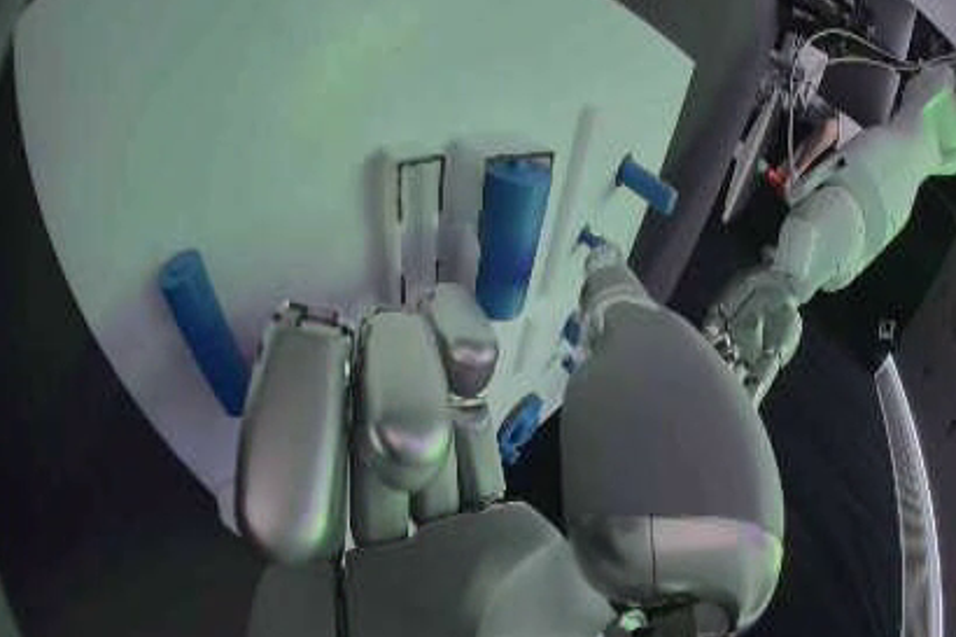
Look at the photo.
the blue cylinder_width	0.026 m
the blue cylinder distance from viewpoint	0.127 m
